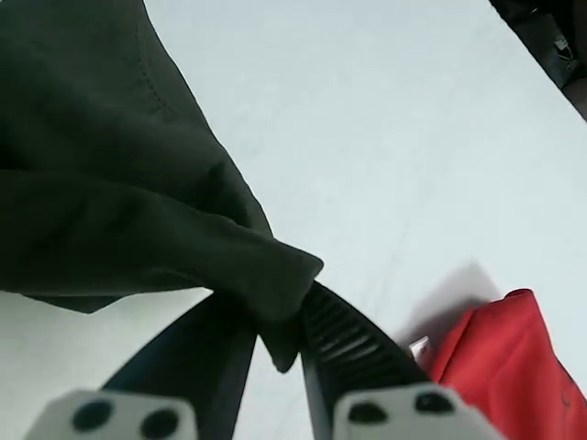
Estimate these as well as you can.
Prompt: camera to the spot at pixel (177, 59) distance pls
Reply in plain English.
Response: It's roughly 200 mm from the lens.

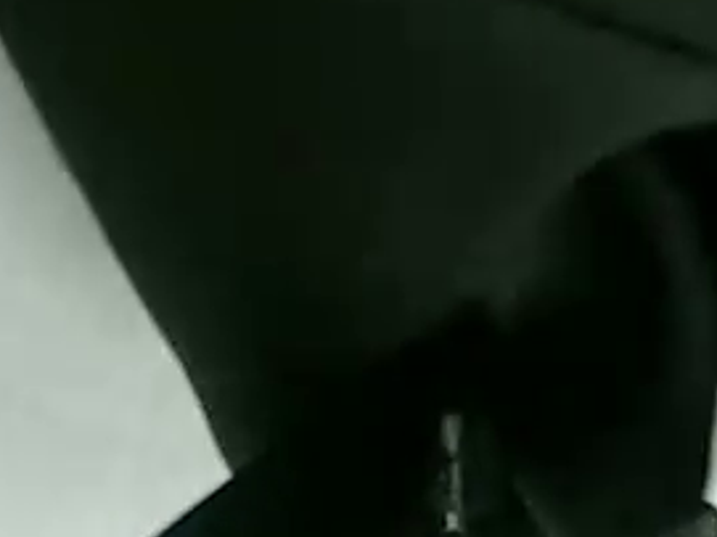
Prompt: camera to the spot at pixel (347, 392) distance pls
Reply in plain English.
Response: It's roughly 122 mm from the lens.

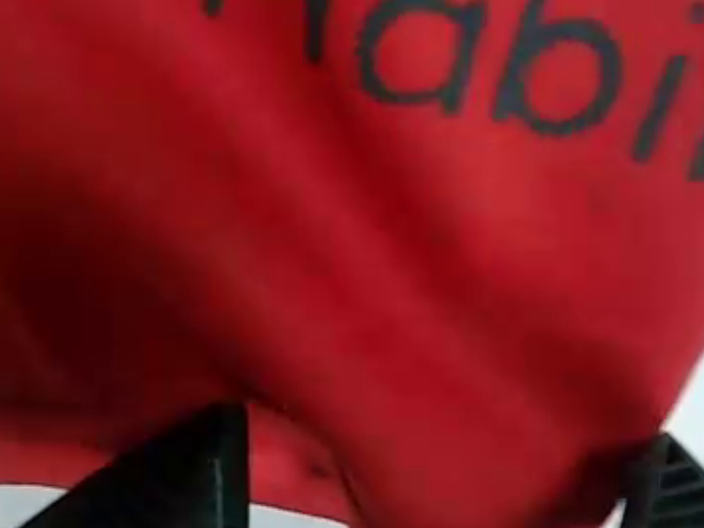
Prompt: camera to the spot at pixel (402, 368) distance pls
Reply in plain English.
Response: It's roughly 118 mm from the lens.

